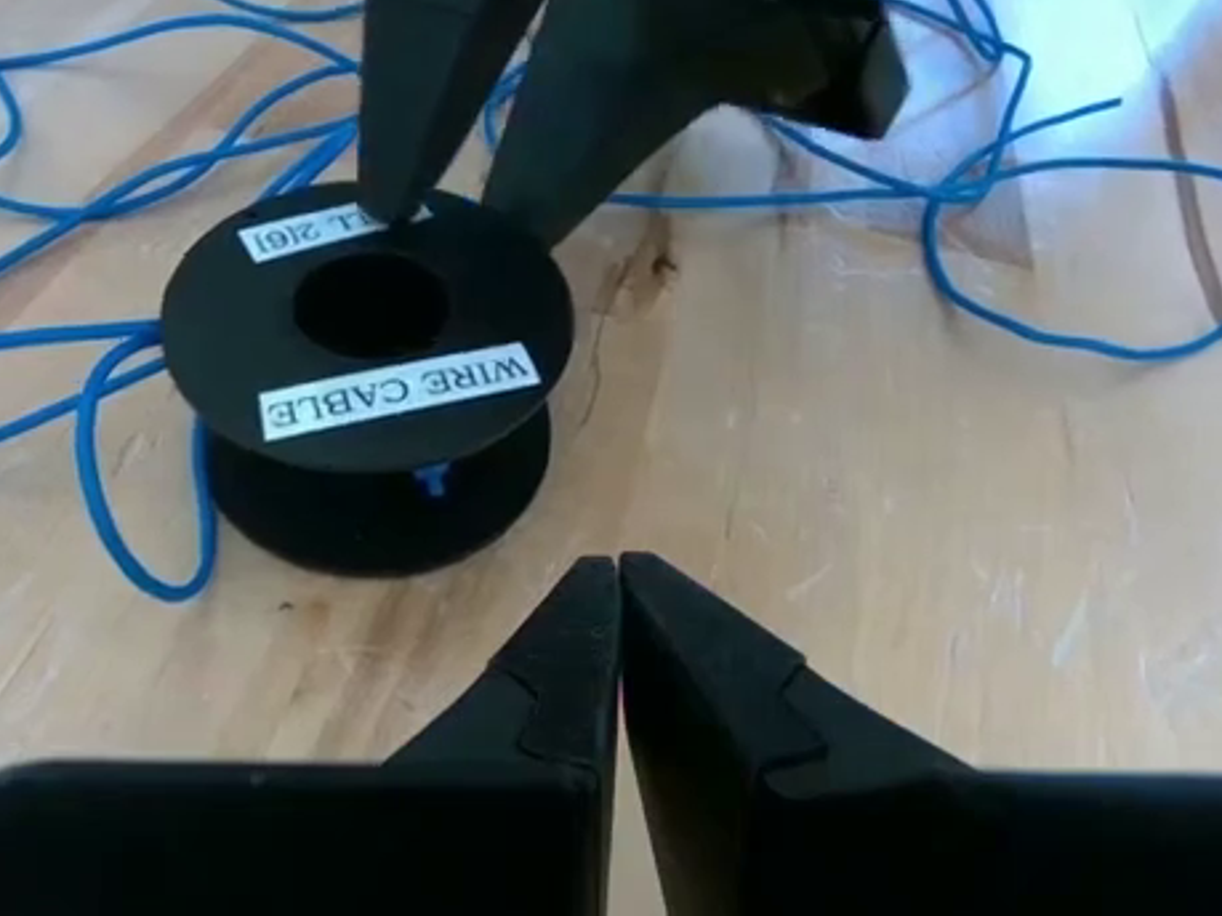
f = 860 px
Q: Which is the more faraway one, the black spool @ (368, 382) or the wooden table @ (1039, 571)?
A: The wooden table is the farther one.
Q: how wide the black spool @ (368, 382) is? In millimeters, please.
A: Around 59 millimeters across.
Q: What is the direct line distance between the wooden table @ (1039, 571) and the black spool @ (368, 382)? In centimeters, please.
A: About 13.2 centimeters.
